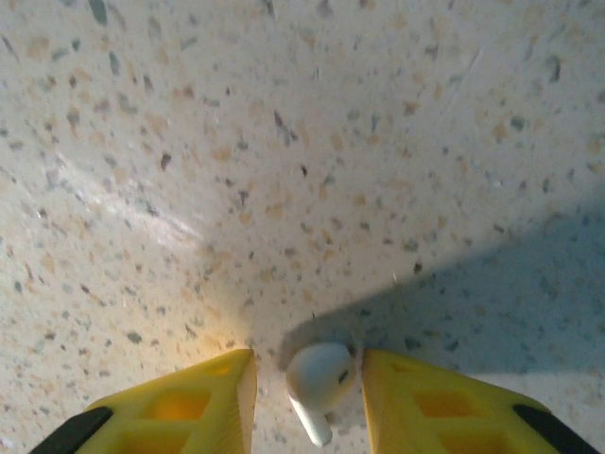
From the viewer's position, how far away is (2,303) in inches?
3.69

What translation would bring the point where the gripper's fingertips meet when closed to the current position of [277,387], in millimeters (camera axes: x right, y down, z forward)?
(-8, 7, 6)

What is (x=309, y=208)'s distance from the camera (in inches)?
3.14

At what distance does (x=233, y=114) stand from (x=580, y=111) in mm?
67

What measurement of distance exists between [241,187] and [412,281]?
0.144 ft

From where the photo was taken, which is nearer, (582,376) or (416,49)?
(416,49)

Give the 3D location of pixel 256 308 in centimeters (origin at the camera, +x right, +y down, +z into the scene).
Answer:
(-1.1, 1.9, 9.0)

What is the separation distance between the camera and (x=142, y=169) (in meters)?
0.08

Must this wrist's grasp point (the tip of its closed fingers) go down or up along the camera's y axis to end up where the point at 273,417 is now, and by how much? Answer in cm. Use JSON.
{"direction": "down", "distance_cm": 1.8}

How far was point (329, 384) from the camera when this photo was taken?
8.8 centimetres

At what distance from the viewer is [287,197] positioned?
0.260 feet

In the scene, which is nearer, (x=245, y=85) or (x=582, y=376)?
(x=245, y=85)

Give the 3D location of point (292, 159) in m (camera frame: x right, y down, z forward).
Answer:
(-0.002, -0.015, 0.076)

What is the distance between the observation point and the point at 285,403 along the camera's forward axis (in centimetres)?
10.1

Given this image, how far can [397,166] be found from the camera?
0.08 meters

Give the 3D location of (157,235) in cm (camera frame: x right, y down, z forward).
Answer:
(-3.3, 0.1, 8.4)

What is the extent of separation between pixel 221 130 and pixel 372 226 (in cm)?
3.8

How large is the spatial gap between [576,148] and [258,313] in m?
0.08

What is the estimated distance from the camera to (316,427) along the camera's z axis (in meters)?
0.10

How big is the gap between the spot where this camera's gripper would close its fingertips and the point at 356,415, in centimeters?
2.2

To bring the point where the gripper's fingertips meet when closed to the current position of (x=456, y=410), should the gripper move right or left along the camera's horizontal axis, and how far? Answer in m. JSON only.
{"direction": "right", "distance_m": 0.028}

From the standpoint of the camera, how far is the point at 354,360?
9.4 centimetres

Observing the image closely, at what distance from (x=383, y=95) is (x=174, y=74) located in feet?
0.13

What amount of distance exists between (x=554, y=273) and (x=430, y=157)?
0.04 m
